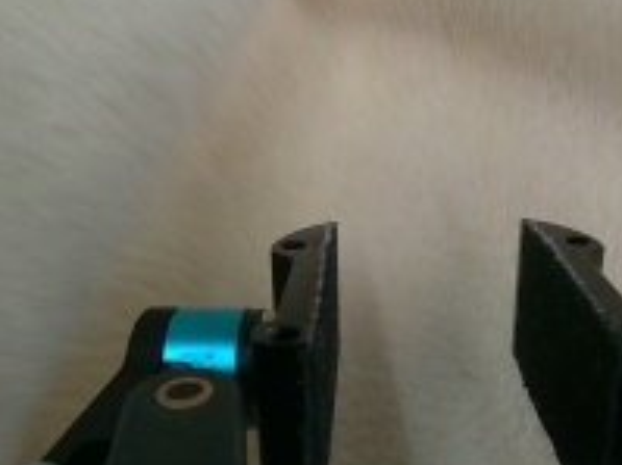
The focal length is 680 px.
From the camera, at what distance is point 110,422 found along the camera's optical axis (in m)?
0.072

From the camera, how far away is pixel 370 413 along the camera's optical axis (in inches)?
5.81

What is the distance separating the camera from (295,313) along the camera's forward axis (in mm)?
80

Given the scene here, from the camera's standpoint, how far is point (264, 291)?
0.161 meters

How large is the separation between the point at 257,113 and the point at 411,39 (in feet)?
0.158

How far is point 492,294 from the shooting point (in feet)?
0.517

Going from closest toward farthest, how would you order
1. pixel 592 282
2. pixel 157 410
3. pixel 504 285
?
pixel 157 410 < pixel 592 282 < pixel 504 285

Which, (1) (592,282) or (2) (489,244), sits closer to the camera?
(1) (592,282)

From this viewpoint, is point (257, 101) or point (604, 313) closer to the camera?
point (604, 313)

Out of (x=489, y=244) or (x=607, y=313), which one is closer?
(x=607, y=313)

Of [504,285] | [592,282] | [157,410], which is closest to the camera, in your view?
[157,410]

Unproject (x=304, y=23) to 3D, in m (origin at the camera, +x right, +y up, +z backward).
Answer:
(-0.001, 0.057, -0.189)

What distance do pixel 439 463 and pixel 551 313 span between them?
2.38 inches

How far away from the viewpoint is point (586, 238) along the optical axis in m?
0.105

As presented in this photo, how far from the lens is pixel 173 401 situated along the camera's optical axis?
6.8 cm

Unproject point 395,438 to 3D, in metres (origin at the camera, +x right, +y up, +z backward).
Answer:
(0.019, -0.045, -0.145)

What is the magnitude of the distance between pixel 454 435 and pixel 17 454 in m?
0.090

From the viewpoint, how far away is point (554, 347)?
0.094 meters

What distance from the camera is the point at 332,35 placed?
0.189 metres

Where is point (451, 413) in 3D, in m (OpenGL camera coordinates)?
(0.031, -0.040, -0.147)

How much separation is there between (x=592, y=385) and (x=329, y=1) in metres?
0.141

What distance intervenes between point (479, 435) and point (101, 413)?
0.096m

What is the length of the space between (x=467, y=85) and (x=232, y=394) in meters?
0.136
